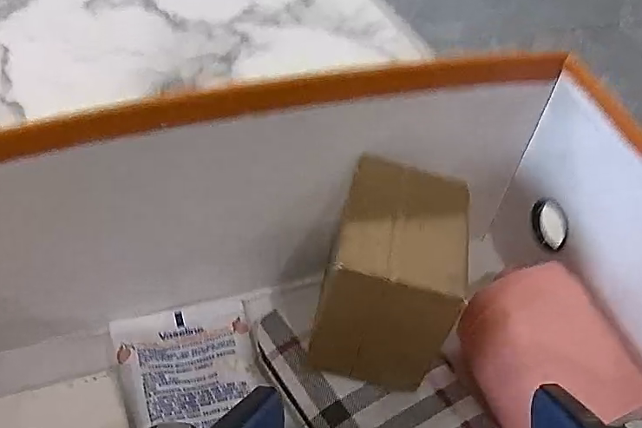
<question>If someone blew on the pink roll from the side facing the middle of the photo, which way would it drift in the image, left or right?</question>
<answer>Right.</answer>
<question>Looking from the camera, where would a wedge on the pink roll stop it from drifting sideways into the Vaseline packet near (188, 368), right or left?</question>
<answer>Left.</answer>
